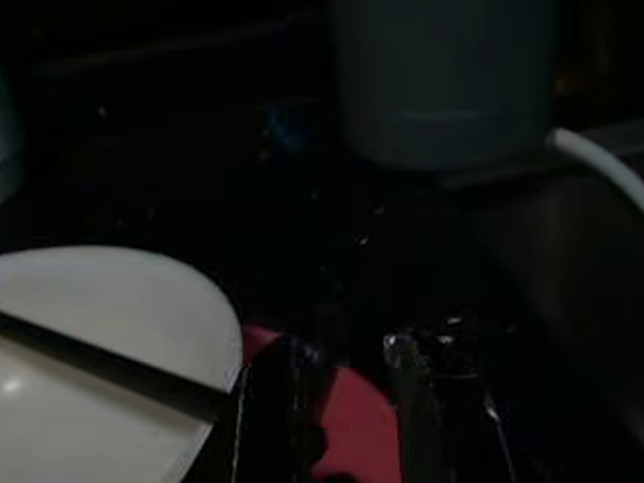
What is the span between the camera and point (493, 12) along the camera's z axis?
392mm

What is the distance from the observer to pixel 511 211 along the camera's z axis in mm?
463

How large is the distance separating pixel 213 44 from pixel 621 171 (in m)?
0.258

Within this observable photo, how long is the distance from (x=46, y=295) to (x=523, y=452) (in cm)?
22.9

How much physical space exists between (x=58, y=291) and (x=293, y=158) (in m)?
0.227

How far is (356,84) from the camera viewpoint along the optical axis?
42.6 cm

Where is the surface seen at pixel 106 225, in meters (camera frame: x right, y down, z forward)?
(-0.116, -0.009, 0.431)

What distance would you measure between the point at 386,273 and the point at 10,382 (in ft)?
0.532

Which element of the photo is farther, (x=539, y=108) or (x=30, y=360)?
(x=539, y=108)

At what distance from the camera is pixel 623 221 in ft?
1.567

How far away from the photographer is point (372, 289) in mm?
347

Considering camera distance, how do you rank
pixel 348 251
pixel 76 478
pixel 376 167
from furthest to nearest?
pixel 376 167, pixel 348 251, pixel 76 478

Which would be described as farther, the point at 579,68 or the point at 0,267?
the point at 579,68

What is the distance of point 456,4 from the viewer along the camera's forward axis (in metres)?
0.385

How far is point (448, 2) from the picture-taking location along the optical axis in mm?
385

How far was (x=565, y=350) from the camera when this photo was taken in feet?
0.975

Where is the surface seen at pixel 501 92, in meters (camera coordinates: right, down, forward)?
(0.090, -0.075, 0.415)

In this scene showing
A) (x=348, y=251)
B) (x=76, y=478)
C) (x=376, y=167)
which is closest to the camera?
(x=76, y=478)

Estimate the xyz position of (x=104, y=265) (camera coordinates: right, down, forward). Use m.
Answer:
(-0.075, 0.008, 0.275)

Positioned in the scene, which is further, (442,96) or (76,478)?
(442,96)

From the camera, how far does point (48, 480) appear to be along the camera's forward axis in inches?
9.98

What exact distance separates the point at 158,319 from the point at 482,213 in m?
0.254

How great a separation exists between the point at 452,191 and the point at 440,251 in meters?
0.084
